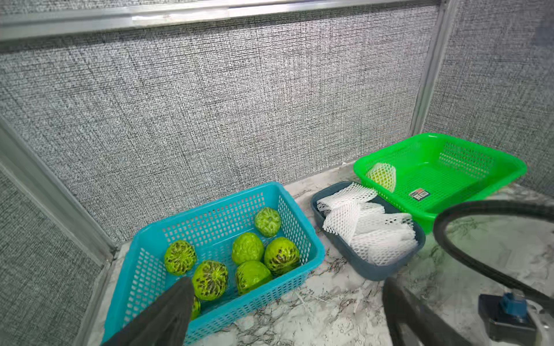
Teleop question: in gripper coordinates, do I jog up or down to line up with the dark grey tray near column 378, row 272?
down

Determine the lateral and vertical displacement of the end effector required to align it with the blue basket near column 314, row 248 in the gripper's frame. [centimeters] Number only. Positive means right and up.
[+5.7, -17.9]

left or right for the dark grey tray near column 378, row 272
right

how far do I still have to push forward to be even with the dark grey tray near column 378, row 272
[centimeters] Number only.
18.2

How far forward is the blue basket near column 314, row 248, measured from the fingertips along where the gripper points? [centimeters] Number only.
19.5

